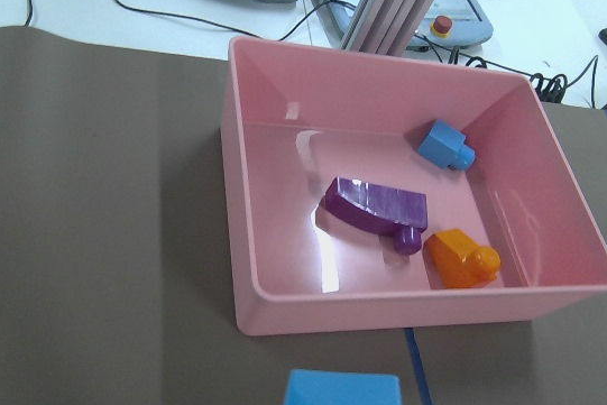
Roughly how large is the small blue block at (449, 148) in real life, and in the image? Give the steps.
Actual span ≈ 5.9 cm
Edges: (427, 135), (472, 163)
Span in the image = √((472 - 427)² + (163 - 135)²) = 53 px
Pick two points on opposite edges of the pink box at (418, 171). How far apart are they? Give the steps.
Actual span ≈ 25.4 cm
Edges: (412, 60), (427, 325)
Span in the image = √((427 - 412)² + (325 - 60)²) = 265 px
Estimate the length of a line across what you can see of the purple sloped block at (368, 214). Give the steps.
Actual span ≈ 10.2 cm
Edges: (322, 204), (426, 227)
Span in the image = √((426 - 322)² + (227 - 204)²) = 107 px
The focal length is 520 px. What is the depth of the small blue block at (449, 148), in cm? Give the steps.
Depth = focal length × actual span / span in the image = 520 × 5.9 / 53 = 57.9 cm
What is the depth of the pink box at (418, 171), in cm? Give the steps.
Depth = focal length × actual span / span in the image = 520 × 25.4 / 265 = 49.8 cm
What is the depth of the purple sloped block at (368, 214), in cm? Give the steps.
Depth = focal length × actual span / span in the image = 520 × 10.2 / 107 = 49.6 cm
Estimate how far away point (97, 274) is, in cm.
42.0
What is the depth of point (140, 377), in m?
0.391
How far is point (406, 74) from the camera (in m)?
0.521
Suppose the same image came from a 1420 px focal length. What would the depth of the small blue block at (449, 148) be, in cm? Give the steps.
Depth = focal length × actual span / span in the image = 1420 × 5.9 / 53 = 158.1 cm
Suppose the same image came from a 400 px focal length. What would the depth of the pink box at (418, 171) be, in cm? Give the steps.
Depth = focal length × actual span / span in the image = 400 × 25.4 / 265 = 38.3 cm
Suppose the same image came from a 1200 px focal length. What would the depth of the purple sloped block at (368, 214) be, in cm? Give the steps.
Depth = focal length × actual span / span in the image = 1200 × 10.2 / 107 = 114.4 cm
